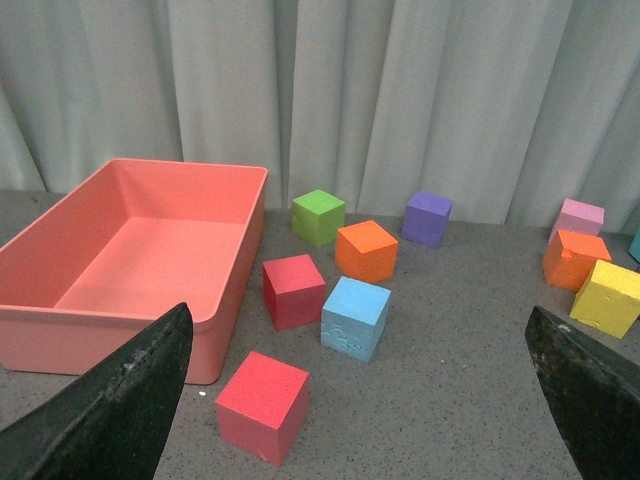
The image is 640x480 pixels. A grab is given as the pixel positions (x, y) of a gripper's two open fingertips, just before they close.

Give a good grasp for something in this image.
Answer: [[315, 324], [388, 310]]

